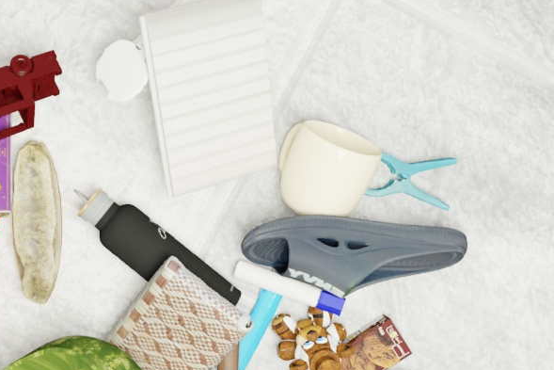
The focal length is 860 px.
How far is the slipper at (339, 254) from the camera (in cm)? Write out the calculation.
Opposite edges: (242, 240), (458, 262)
Physical size across the view: about 25.1 cm
Size in pixels = sqrt((458 - 242)^2 + (262 - 240)^2) = 217 px
Depth = focal length * physical size / size in pixels = 860 * 25.1 / 217 = 99.5 cm
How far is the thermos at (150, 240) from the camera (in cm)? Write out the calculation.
Opposite edges: (95, 191), (237, 304)
Physical size across the view: about 21.5 cm
Size in pixels = sqrt((237 - 95)^2 + (304 - 191)^2) = 181 px
Depth = focal length * physical size / size in pixels = 860 * 21.5 / 181 = 102.2 cm
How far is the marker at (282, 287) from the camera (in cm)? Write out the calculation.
Opposite edges: (234, 267), (343, 308)
Physical size across the view: about 13.9 cm
Size in pixels = sqrt((343 - 234)^2 + (308 - 267)^2) = 116 px
Depth = focal length * physical size / size in pixels = 860 * 13.9 / 116 = 103.1 cm
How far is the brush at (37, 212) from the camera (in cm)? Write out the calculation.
Opposite edges: (37, 141), (36, 302)
Physical size across the view: about 19.2 cm
Size in pixels = sqrt((37 - 36)^2 + (302 - 141)^2) = 161 px
Depth = focal length * physical size / size in pixels = 860 * 19.2 / 161 = 102.6 cm
